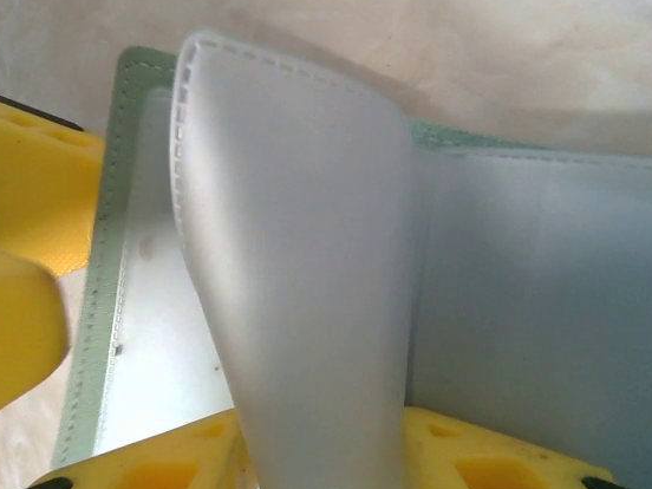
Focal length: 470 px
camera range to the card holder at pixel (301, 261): 0.074 m
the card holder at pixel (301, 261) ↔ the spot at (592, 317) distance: 0.048 m
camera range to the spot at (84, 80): 0.150 m
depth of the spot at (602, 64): 0.079 m
